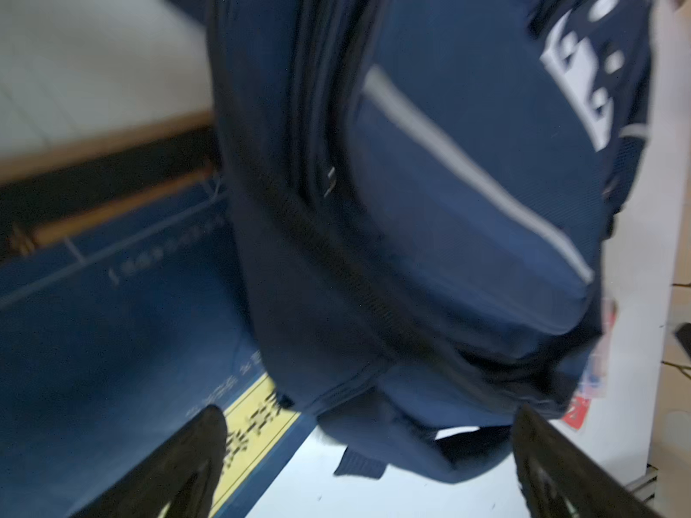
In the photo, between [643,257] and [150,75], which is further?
[643,257]

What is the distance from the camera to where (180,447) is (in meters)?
0.078

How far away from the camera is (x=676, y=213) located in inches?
17.74

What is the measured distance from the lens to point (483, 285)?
15.3 cm

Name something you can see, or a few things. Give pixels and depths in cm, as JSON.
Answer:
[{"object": "bag", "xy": [427, 225], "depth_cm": 13.5}, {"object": "notebook", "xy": [90, 336], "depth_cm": 11.0}]

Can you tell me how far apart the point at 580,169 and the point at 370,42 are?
189mm

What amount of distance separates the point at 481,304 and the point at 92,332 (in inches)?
6.74

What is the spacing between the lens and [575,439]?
0.339 metres

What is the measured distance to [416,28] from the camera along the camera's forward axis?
4.73 inches

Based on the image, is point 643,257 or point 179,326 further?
point 643,257

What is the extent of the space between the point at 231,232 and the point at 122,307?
0.047 metres

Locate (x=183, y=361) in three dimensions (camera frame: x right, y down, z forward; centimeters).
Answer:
(-6.5, 3.9, 12.5)

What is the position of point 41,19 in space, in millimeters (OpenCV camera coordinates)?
(-124, -92, 130)

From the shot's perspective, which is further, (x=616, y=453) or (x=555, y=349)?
(x=616, y=453)

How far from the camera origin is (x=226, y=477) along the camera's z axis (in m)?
0.131

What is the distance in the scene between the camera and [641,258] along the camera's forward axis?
0.397 meters

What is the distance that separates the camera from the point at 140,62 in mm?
143

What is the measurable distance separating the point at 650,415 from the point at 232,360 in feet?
2.248
